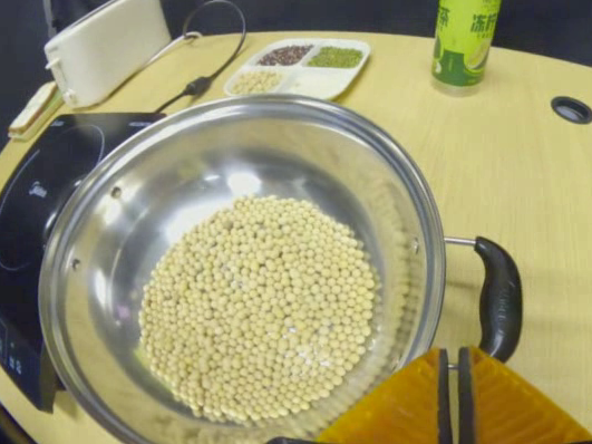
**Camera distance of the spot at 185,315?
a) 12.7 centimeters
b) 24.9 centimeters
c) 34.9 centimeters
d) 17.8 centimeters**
b

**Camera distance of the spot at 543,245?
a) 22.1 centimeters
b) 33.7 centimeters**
a

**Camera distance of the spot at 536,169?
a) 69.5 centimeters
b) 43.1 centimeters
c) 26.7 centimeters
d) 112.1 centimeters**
c

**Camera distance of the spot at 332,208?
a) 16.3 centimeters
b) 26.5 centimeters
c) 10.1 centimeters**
b

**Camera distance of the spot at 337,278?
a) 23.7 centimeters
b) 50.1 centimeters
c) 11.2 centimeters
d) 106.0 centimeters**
a

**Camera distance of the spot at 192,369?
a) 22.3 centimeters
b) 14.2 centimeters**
a

